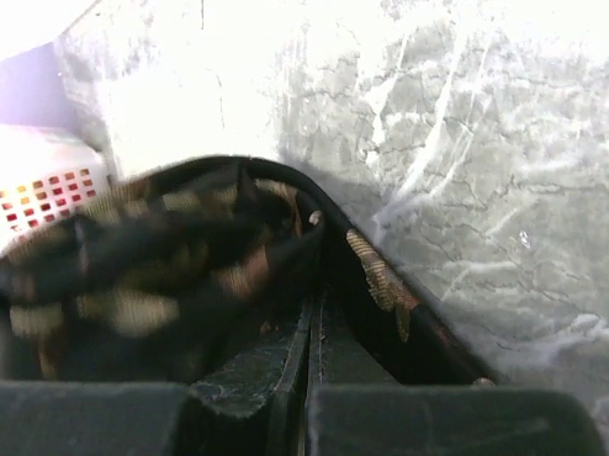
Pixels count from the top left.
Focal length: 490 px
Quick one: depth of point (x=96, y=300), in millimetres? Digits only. 119
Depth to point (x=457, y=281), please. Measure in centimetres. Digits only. 10.2
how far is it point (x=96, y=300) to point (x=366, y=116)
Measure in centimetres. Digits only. 7.8
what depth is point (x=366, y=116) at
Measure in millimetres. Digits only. 114
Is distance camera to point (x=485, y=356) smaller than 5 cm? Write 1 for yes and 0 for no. 0
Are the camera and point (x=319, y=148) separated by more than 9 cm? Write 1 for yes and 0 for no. 1
